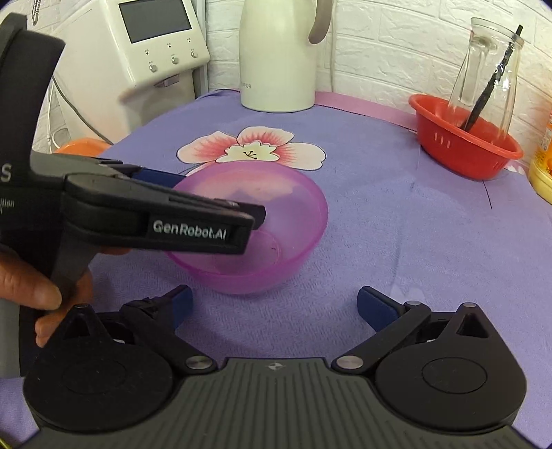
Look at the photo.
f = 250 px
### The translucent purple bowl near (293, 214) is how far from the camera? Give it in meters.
around 0.170 meters

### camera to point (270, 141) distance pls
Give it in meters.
around 0.294 meters

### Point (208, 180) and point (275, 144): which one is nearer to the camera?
point (208, 180)

